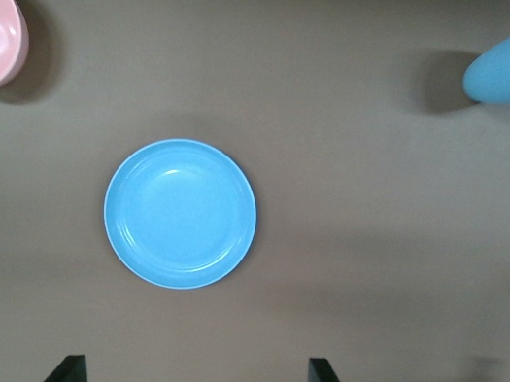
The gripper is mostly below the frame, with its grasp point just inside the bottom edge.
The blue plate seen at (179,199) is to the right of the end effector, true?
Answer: No
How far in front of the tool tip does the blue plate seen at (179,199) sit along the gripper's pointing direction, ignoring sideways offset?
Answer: 13.8 inches
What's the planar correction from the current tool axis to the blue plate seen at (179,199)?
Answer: 1.9 inches to the left and 2.4 inches up
